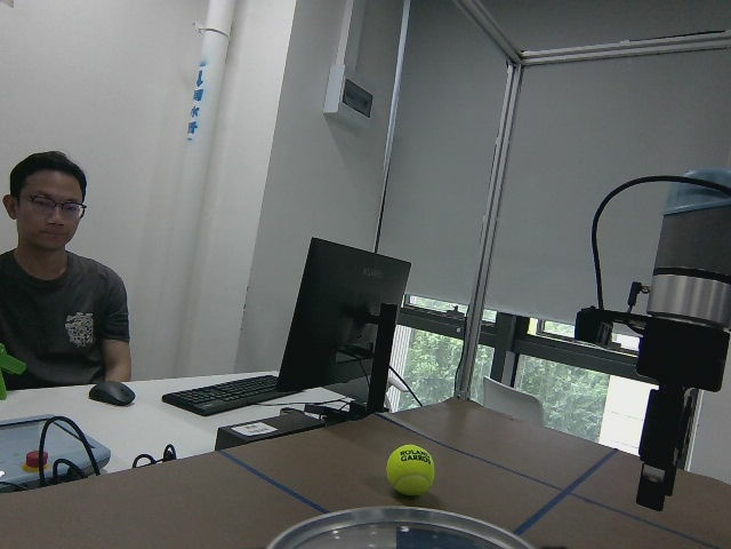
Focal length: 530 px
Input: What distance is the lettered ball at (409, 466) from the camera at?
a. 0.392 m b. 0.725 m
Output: b
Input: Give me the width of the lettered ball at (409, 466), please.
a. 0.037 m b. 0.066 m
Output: b
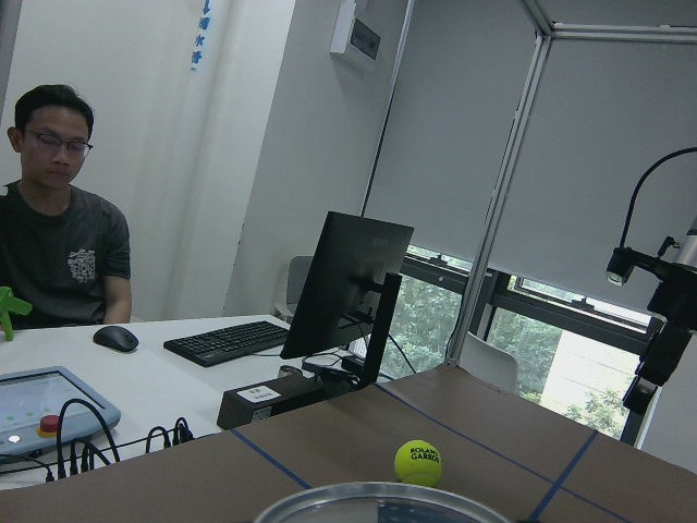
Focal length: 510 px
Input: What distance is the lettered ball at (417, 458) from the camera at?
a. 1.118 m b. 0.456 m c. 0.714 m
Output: c
